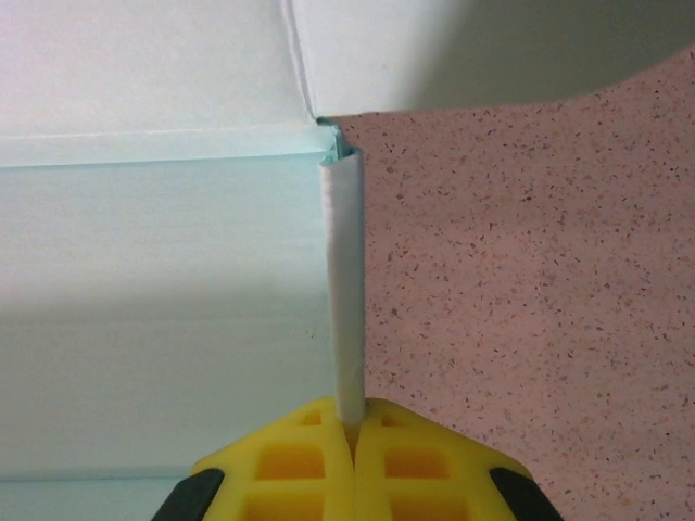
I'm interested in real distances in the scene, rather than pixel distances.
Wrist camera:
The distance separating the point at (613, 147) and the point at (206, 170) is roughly 24.2 cm.
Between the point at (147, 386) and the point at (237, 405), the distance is 2.8 cm.
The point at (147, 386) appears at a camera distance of 12.9 cm.
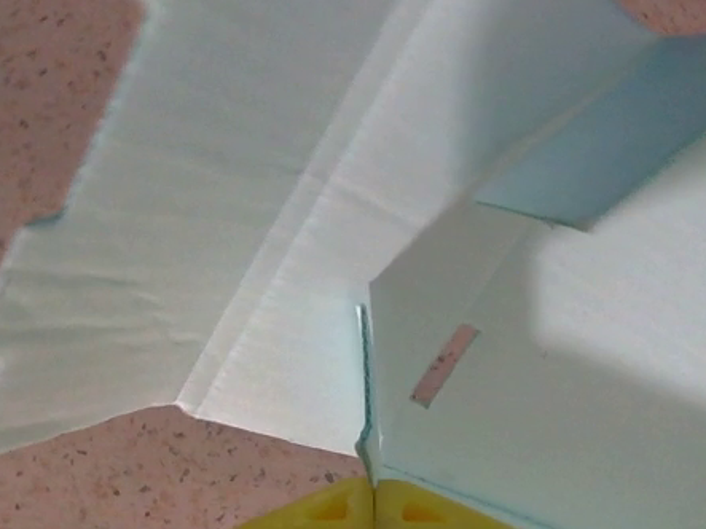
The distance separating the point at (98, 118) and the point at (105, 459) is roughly 11.7 cm.
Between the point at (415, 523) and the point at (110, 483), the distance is 16.4 cm.
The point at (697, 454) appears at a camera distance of 15.5 cm.
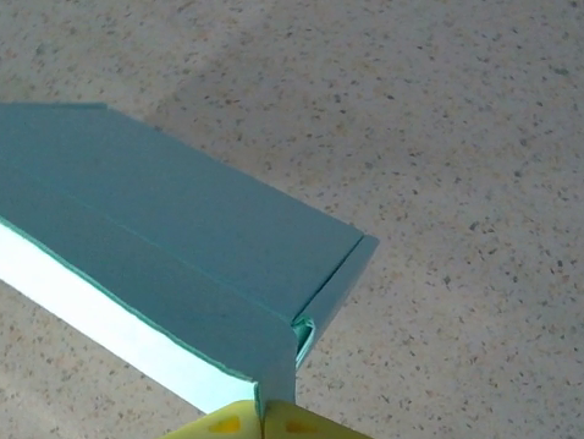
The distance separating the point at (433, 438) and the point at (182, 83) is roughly 22.8 cm.
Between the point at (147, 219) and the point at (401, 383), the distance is 17.9 cm.
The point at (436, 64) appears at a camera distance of 26.9 cm.
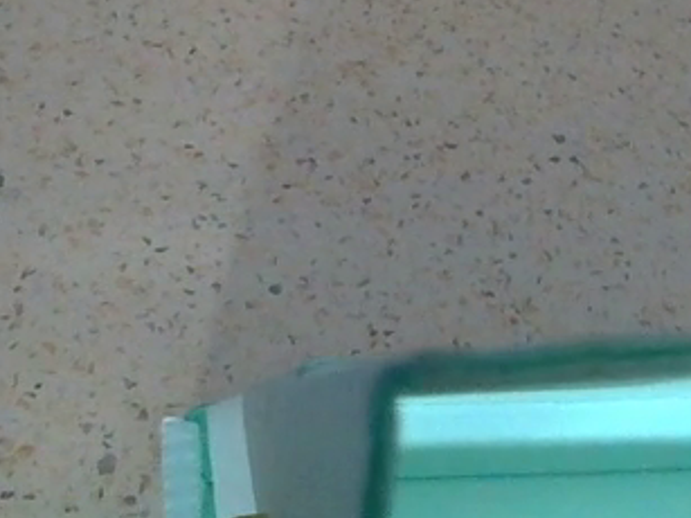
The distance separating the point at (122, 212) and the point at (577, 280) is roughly 12.9 cm.
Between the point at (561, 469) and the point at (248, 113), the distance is 13.1 cm.
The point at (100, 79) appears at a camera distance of 25.4 cm.
